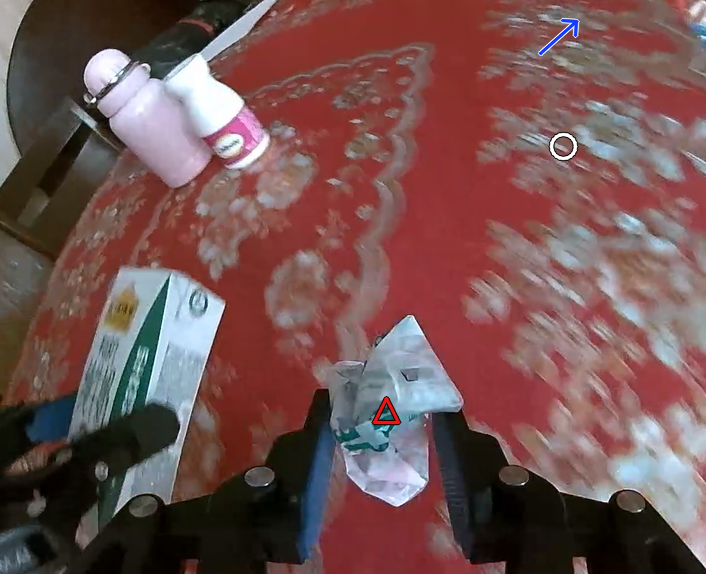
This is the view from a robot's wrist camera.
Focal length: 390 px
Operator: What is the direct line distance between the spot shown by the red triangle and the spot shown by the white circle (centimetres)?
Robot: 19.8 cm.
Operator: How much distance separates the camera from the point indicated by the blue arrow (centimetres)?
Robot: 27.0 cm.
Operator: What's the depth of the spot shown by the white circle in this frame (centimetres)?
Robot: 20.1 cm.
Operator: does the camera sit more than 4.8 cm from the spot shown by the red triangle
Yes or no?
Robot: Yes.
